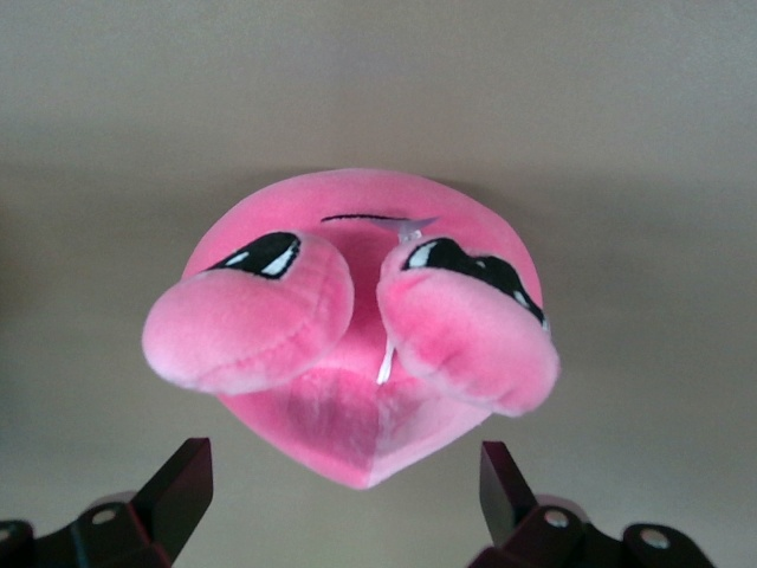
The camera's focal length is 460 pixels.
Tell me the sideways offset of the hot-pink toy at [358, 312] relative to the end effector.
Around 0.4 centimeters to the right.

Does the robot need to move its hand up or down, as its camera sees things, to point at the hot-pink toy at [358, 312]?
Move the hand up.

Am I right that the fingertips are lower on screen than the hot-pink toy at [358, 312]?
Yes.

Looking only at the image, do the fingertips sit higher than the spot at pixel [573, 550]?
Yes.

